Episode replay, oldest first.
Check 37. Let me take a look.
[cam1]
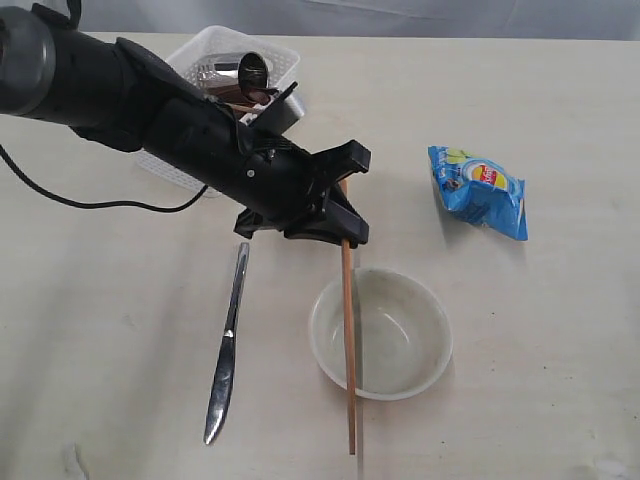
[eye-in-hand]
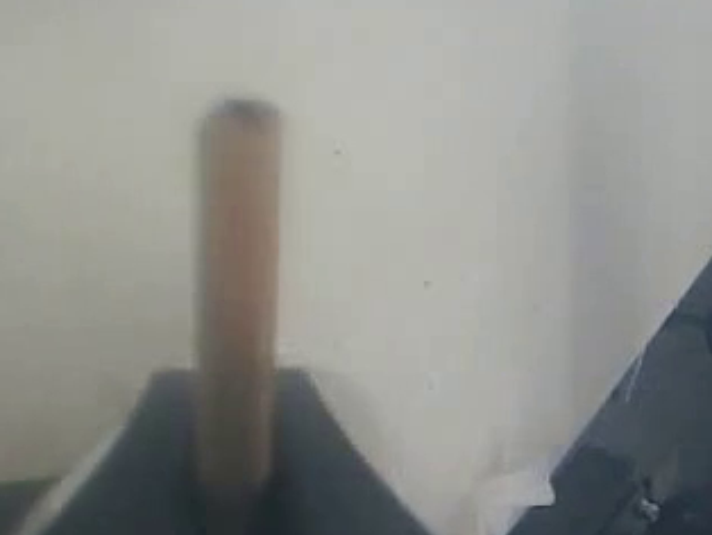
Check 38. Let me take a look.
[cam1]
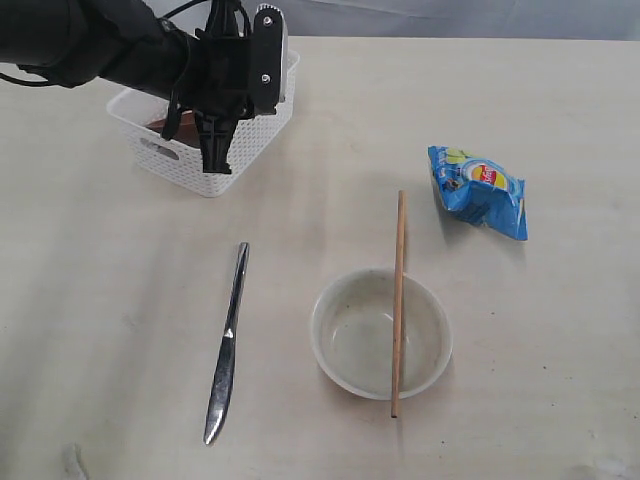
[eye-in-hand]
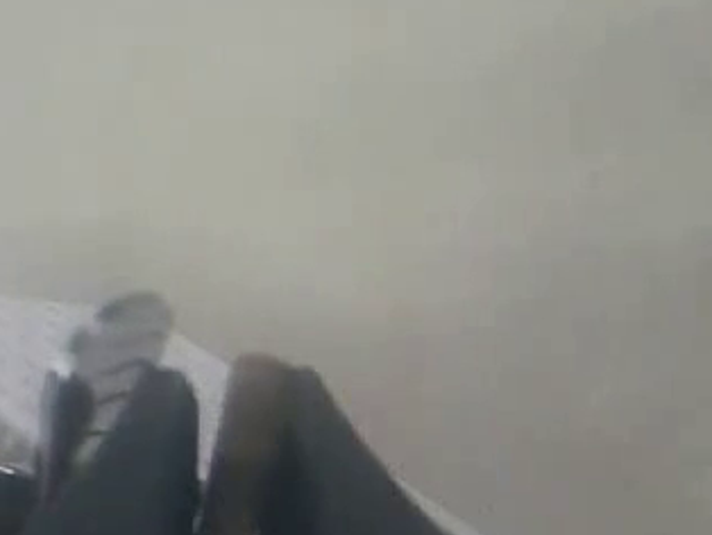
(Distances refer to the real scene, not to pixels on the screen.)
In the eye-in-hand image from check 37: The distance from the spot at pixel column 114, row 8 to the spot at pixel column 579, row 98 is 23.7 centimetres.
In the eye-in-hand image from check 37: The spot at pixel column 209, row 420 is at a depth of 10.2 centimetres.
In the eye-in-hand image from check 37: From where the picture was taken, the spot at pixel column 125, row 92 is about 21.9 centimetres away.
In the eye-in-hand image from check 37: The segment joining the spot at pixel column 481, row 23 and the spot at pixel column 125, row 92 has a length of 15.3 centimetres.
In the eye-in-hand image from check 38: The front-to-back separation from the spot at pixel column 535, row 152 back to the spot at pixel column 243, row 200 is 4.1 centimetres.
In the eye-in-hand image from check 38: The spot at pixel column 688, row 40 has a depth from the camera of 20.6 centimetres.
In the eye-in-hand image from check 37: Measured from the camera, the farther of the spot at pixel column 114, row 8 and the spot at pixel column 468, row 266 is the spot at pixel column 468, row 266.
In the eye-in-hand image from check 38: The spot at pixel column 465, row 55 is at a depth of 23.0 centimetres.
